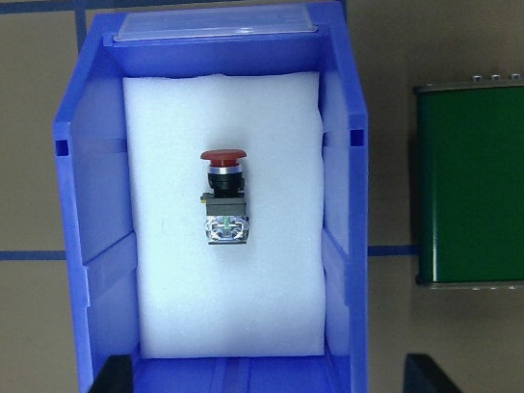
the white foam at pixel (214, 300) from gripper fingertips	255 millimeters
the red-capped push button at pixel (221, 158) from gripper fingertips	221 millimeters
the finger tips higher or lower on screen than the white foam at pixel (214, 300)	lower
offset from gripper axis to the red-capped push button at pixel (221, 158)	27 millimeters to the left; 70 millimeters up
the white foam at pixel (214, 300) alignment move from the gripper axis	36 millimeters to the left; 60 millimeters down
